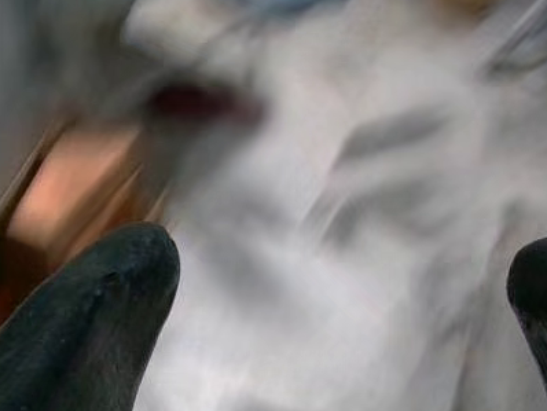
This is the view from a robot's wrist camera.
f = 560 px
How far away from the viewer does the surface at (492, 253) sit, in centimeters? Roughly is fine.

106 cm

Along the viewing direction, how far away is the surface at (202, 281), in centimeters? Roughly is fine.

92 cm

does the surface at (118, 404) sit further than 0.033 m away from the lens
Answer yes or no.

yes

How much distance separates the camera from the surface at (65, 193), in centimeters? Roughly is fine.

76 cm

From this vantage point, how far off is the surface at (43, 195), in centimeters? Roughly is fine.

75 cm

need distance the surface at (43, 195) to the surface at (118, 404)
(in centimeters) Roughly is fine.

73 cm

